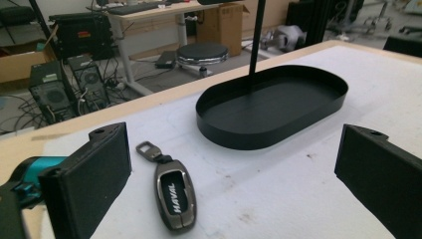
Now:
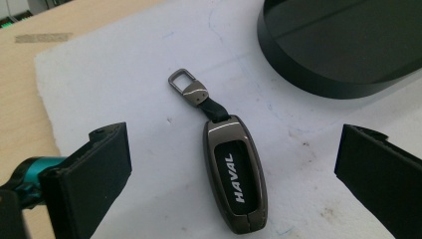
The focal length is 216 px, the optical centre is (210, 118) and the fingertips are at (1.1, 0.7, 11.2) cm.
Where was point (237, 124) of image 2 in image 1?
[177, 163]
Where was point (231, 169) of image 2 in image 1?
[172, 192]
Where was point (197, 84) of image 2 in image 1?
[154, 147]
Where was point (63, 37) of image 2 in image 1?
[67, 134]
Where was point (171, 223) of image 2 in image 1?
[124, 237]
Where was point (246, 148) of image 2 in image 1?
[182, 175]
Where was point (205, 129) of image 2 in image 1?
[156, 170]
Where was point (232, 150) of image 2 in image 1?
[174, 181]
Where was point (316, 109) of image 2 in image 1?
[235, 156]
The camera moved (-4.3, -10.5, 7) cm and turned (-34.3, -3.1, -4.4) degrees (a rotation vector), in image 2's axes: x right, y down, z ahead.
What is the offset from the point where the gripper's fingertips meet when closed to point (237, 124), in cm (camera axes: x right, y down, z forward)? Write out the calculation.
Same point in image 1: (177, 163)
Lens distortion: small
Without the rotation = (177, 163) rotated by (34.3, 3.1, 4.4) degrees = (189, 26)
Disparity in y = 26 - 124 = -98 px
Pixels from centre = 26 - 118 = -92 px
Depth = (focal length * move down - pixels from centre * move ahead) / disparity = (216 * (-10.5) - (-92) * 7) / (-98) = (-2268 - (-644)) / (-98) = -1624 / (-98) = 16.6 cm
Right of the camera = (x - centre x) * depth / focal length = (237 - 210) * 16.6 / 216 = 2.1 cm
Down from the camera = (y - centre y) * depth / focal length = (124 - 118) * 16.6 / 216 = 0.5 cm
From the fingertips = (right, down, depth) - fingertips = (2.1, 0.5, 16.6) - (1.1, 0.7, 11.2) = (1.0, -0.2, 5.4) cm
Between the fingers? no
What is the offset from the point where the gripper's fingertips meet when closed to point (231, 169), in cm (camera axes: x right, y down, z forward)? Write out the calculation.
Same point in image 1: (172, 192)
Lens distortion: small
Without the rotation = (172, 192) rotated by (34.3, 3.1, 4.4) degrees = (184, 56)
Disparity in y = 56 - 169 = -113 px
Pixels from centre = 56 - 118 = -62 px
Depth = (focal length * move down - pixels from centre * move ahead) / disparity = (216 * (-10.5) - (-62) * 7) / (-113) = (-2268 - (-434)) / (-113) = -1834 / (-113) = 16.2 cm
Right of the camera = (x - centre x) * depth / focal length = (231 - 210) * 16.2 / 216 = 1.6 cm
Down from the camera = (y - centre y) * depth / focal length = (169 - 118) * 16.2 / 216 = 3.8 cm
From the fingertips = (right, down, depth) - fingertips = (1.6, 3.8, 16.2) - (1.1, 0.7, 11.2) = (0.5, 3.1, 5.0) cm
Between the fingers? no
